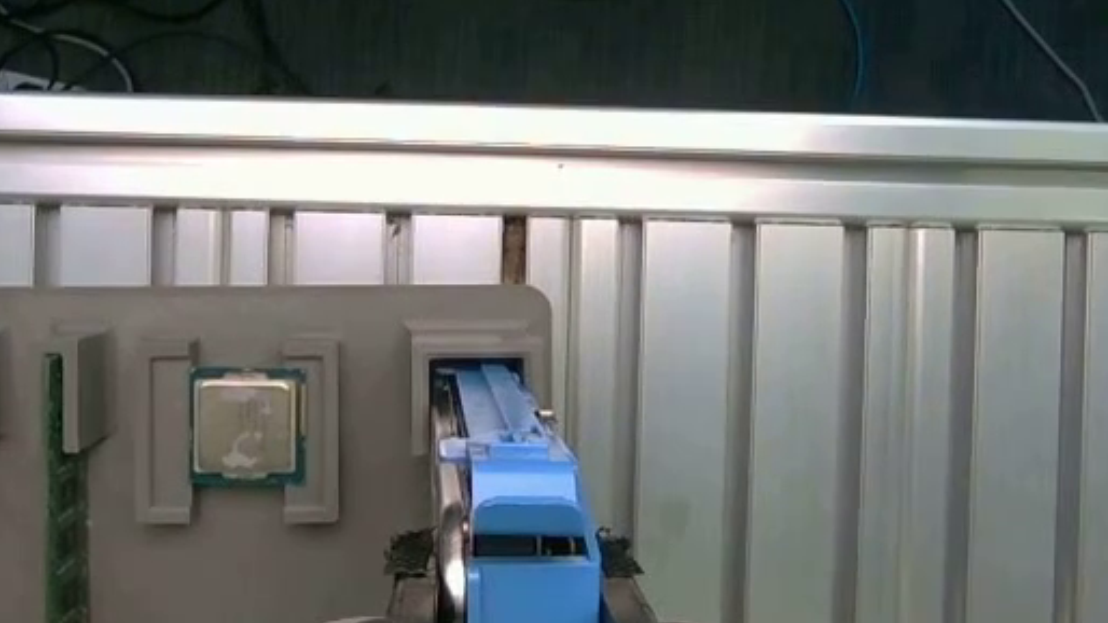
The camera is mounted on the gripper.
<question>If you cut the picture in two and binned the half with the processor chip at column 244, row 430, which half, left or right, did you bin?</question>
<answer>left</answer>
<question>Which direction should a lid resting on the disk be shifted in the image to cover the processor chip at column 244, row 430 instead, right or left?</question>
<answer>left</answer>
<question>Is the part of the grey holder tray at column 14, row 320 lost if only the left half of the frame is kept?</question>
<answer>no</answer>
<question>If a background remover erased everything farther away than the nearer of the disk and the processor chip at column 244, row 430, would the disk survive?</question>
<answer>yes</answer>
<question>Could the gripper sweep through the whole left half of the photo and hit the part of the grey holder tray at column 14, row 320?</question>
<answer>yes</answer>
